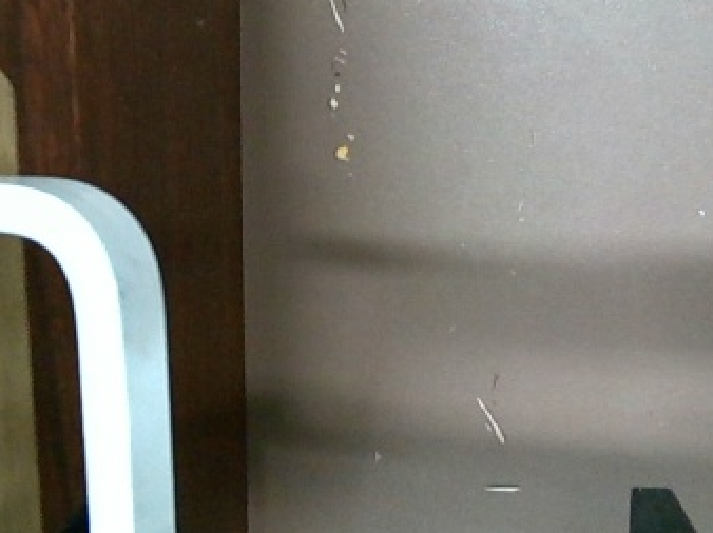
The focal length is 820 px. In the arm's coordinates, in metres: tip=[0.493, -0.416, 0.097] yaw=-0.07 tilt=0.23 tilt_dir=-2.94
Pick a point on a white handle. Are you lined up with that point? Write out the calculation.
White handle: pixel (108, 378)
Going straight down, the gripper lands at: (484, 338)
Gap right in the picture ≈ -0.029 m
Gap up in the picture ≈ 0.042 m (measured in the arm's xy plane; from this camera angle, the point appears below the landing spot)
Picture right, in the arm's axes = (cos(yaw), sin(yaw)) = (cos(-0.07), sin(-0.07)) = (0.998, -0.070)
Picture up, in the arm's axes = (-sin(yaw), cos(yaw)) = (0.070, 0.998)
Move = gap right × picture right + gap up × picture up = -0.029 × (0.998, -0.070) + 0.042 × (0.070, 0.998) = (-0.026, 0.044) m
Goal = tip + move = (0.493, -0.416) + (-0.026, 0.044) = (0.467, -0.372) m
Distance to move = √((-0.026)² + 0.044²) = 0.051 m
Lined up (within 0.02 m)? 0.051 ≥ 0.02, so no
